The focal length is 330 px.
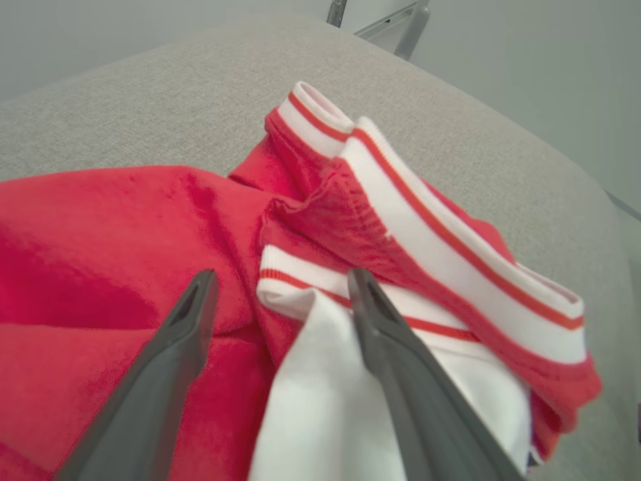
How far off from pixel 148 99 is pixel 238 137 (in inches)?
3.06

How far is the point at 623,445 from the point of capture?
0.664 feet

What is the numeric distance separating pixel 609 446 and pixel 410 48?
3.292ft

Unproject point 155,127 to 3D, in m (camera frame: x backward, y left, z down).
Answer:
(-0.225, 0.118, -0.082)

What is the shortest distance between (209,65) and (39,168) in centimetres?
20.1

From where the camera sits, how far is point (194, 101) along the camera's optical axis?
26.1cm

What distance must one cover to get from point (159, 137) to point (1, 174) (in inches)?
3.67

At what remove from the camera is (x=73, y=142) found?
190 millimetres

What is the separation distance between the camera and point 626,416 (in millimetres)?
216

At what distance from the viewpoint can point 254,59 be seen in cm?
35.2

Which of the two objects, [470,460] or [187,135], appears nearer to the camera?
[470,460]

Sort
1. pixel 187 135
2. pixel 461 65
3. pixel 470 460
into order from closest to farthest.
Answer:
pixel 470 460, pixel 187 135, pixel 461 65

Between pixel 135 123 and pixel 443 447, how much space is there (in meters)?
0.254

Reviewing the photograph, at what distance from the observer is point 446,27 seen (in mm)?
874

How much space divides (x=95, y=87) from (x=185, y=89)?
6.8 centimetres

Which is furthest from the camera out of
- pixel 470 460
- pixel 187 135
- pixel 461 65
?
pixel 461 65

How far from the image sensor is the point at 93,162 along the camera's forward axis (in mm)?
185

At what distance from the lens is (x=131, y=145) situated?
20.4 centimetres

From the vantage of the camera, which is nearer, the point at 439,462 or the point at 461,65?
the point at 439,462

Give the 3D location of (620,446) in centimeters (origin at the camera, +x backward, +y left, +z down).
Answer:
(-20.1, -18.9, 12.9)

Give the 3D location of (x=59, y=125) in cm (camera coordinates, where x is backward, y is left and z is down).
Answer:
(-19.6, 17.0, -7.6)

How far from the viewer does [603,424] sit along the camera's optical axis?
20.5 centimetres
